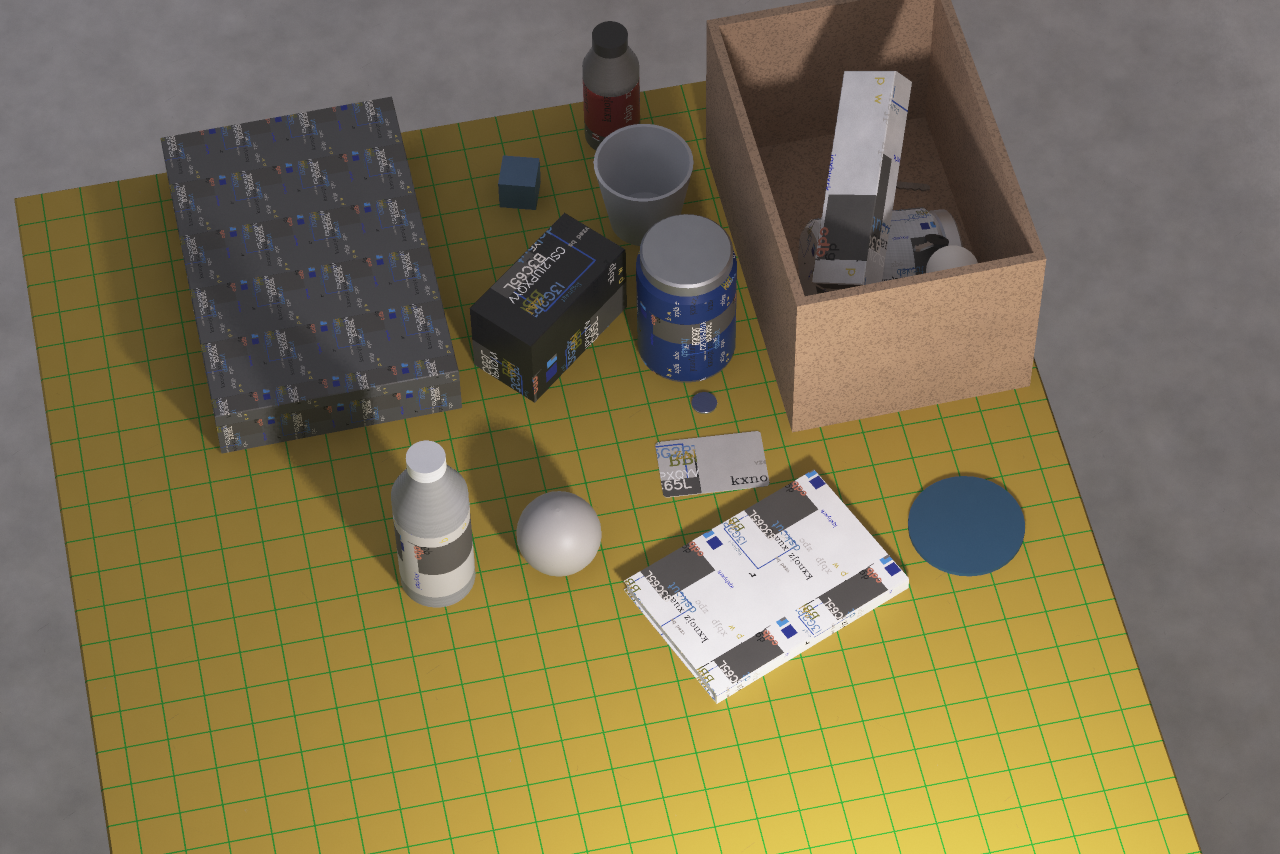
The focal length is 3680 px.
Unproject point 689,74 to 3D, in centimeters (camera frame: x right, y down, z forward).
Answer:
(5.5, -39.3, 410.9)

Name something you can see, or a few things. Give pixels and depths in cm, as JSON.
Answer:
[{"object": "block", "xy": [519, 182], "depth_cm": 309.4}, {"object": "box", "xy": [310, 275], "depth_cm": 301.3}]

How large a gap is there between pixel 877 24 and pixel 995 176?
0.623 ft

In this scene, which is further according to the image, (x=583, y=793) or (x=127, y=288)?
(x=127, y=288)

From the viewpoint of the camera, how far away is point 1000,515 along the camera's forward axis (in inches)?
115.31

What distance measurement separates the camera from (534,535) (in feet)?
9.38

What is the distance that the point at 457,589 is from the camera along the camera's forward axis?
2878 mm

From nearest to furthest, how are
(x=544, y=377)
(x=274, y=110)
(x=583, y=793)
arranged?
1. (x=583, y=793)
2. (x=544, y=377)
3. (x=274, y=110)

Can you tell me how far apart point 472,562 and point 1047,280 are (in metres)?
1.23

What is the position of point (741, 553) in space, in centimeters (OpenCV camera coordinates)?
(8.0, 10.0, 289.9)

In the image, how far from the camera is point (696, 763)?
2807mm

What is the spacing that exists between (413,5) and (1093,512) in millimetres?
1001

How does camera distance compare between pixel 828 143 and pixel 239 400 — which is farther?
pixel 828 143

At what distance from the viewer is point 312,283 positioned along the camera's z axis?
3.01 m

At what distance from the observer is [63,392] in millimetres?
3013

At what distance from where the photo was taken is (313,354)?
2.97m

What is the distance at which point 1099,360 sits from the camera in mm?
3878

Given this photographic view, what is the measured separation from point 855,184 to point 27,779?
1.16 meters
